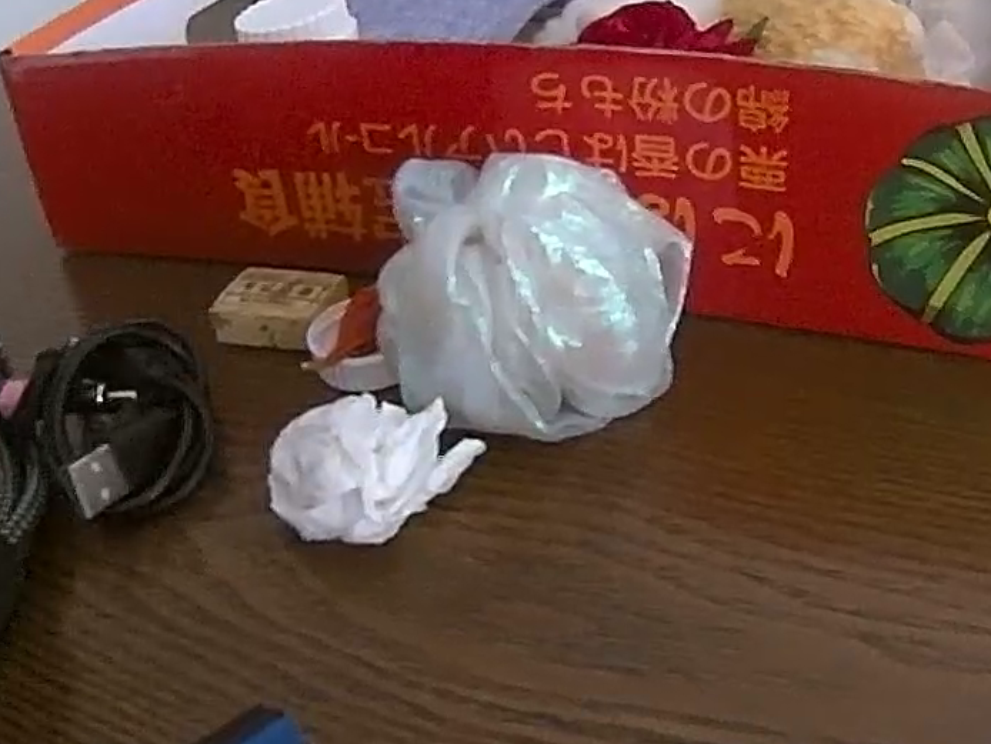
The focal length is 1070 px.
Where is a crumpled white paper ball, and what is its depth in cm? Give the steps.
Position in the image: (366, 467)
Edge pixels: (285, 526), (439, 400)
Span in pixels = sqrt((439 - 285)^2 + (526 - 400)^2) = 199 px
Real span: about 4.0 cm
Depth = focal length * real span / span in pixels = 1070 * 4.0 / 199 = 21.5 cm
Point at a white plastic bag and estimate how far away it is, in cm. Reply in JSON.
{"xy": [537, 296], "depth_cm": 20.1}
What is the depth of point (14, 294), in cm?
29.5
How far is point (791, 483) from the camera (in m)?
0.221
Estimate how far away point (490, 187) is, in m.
0.207
